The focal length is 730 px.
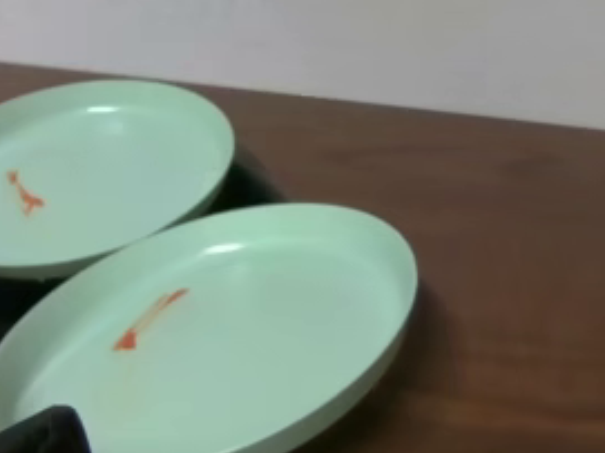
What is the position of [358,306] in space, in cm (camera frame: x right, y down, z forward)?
(2.8, 3.8, 34.3)

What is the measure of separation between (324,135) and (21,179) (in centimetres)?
21.0

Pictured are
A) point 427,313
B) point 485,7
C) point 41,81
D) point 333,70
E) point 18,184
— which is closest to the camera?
point 427,313

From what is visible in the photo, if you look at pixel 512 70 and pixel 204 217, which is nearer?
pixel 204 217

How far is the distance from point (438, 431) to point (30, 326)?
0.613ft

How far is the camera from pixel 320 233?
38.8cm

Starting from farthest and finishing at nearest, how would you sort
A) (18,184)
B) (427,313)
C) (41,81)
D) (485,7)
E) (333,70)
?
(41,81), (333,70), (485,7), (18,184), (427,313)

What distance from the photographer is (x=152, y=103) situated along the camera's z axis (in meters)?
0.513

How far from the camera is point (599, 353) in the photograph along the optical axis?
349mm

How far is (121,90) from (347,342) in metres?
0.283

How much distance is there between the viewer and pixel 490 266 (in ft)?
1.356

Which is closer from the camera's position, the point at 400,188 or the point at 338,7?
the point at 400,188

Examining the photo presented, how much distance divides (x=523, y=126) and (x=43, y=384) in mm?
404

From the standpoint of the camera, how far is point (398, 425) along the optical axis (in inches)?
12.56

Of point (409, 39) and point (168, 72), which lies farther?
point (168, 72)

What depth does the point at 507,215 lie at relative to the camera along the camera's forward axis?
460 mm

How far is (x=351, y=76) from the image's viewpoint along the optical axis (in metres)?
0.596

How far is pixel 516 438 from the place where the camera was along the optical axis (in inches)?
12.11

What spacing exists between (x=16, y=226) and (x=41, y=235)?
0.062 ft

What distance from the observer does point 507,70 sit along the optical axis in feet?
1.817

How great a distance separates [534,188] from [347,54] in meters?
0.195

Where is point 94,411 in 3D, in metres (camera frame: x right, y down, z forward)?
(-0.083, 0.077, 0.323)

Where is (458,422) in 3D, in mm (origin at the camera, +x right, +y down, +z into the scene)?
(70, 88, 318)
